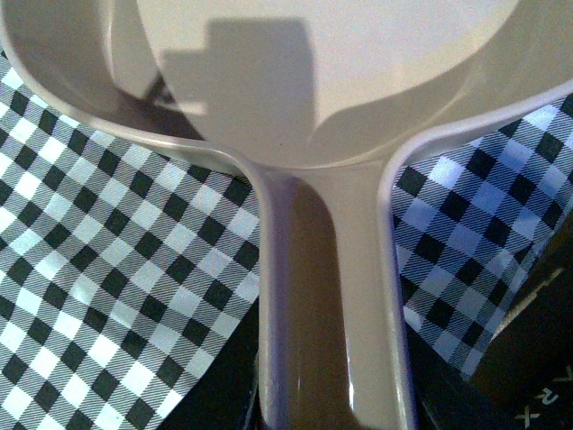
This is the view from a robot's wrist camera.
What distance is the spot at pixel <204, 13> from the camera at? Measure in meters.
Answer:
0.165 meters
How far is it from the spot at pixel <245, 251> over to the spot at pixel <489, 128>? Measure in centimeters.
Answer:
9.9 centimeters
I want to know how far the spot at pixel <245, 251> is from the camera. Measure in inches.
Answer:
5.9 inches
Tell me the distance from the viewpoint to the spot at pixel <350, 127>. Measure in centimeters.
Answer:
14.8 centimeters
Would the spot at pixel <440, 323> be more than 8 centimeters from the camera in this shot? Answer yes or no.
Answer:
yes
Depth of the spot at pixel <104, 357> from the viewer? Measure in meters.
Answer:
0.153 meters
